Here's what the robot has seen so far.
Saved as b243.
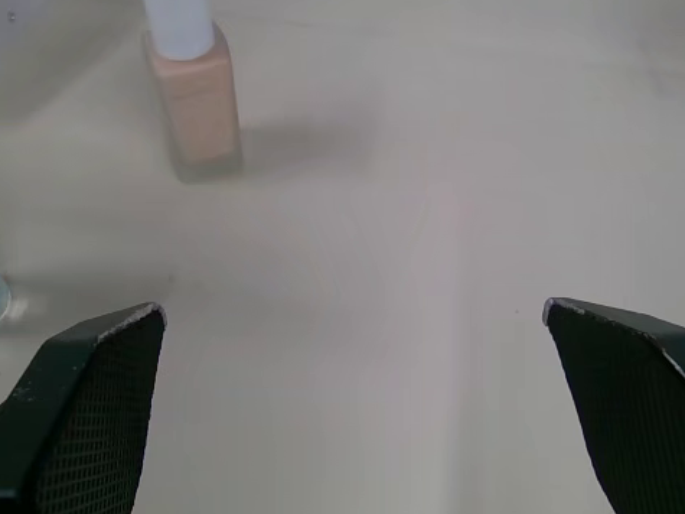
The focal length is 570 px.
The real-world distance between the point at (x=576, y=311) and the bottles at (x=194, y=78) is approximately 7.1 inches.
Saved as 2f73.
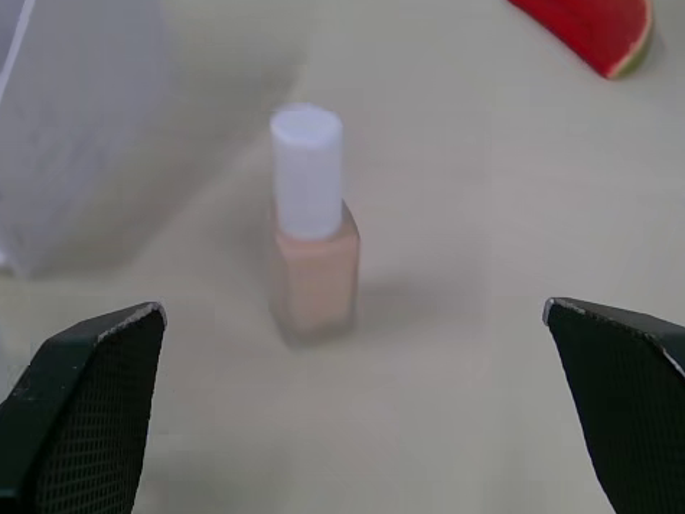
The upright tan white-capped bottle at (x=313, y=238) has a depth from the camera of 8.4 inches.
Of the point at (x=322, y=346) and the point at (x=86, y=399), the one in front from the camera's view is the point at (x=86, y=399).
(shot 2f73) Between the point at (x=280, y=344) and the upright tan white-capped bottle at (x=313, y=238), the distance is 2.5 inches.
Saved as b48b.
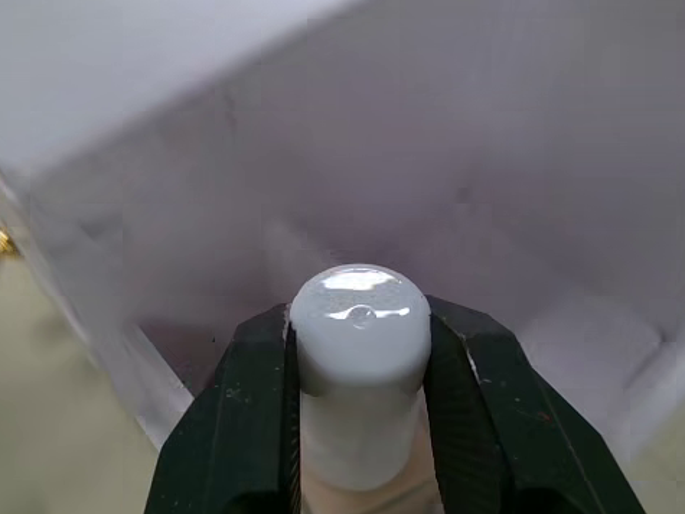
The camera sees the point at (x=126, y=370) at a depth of 6.9 inches.
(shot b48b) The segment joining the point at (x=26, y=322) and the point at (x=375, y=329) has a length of 7.9 inches.
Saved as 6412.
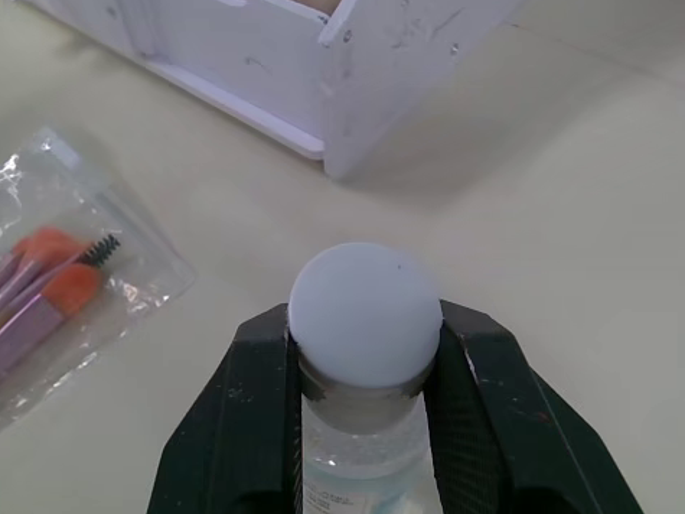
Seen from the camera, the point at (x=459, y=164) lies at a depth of 9.3 inches.
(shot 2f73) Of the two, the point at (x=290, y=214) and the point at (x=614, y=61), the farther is the point at (x=614, y=61).
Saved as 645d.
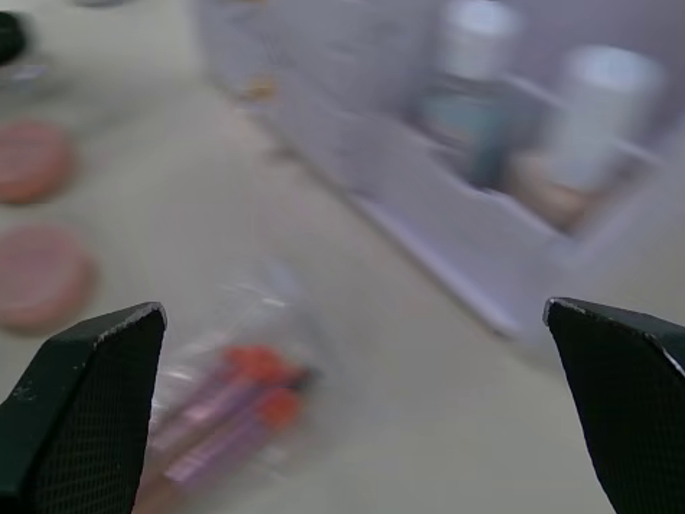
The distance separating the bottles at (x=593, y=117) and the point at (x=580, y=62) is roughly 0.8 inches.
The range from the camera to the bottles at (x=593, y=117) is 8.0 inches.
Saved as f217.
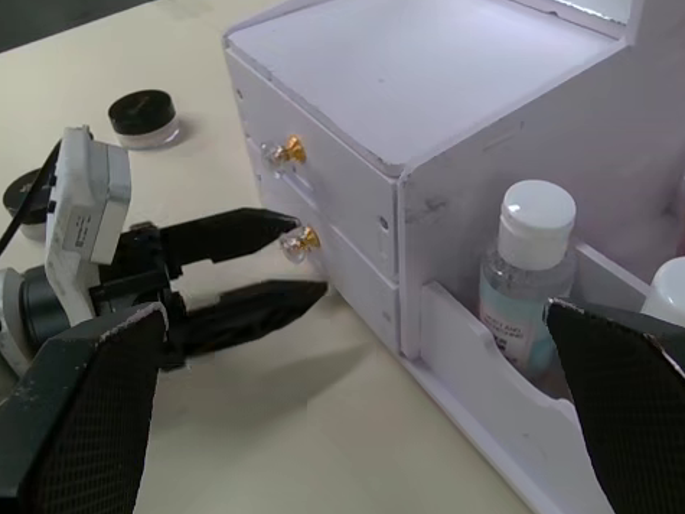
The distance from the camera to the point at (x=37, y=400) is 2.4 inches.
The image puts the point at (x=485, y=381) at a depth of 8.9 inches.
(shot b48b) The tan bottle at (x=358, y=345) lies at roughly 3.3 inches from the camera.
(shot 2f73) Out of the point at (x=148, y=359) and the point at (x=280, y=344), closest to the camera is the point at (x=148, y=359).
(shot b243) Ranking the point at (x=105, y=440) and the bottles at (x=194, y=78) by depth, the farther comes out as the bottles at (x=194, y=78).
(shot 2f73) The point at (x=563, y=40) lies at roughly 17.1 inches from the camera.
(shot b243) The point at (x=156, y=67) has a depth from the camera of 8.7 inches.
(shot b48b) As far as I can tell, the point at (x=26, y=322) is 9.0 inches from the camera.
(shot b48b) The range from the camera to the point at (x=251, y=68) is 5.3 inches.
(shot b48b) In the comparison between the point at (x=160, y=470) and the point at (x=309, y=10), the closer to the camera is the point at (x=160, y=470).
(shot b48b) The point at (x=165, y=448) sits 2.4 inches from the camera.
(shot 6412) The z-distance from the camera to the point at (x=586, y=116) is 9.7 inches.
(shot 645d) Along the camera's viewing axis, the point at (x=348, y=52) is 9.9 inches out.
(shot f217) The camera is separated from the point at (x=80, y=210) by 8.2 inches.
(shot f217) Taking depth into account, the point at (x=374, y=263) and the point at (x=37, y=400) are 7.5 inches apart.
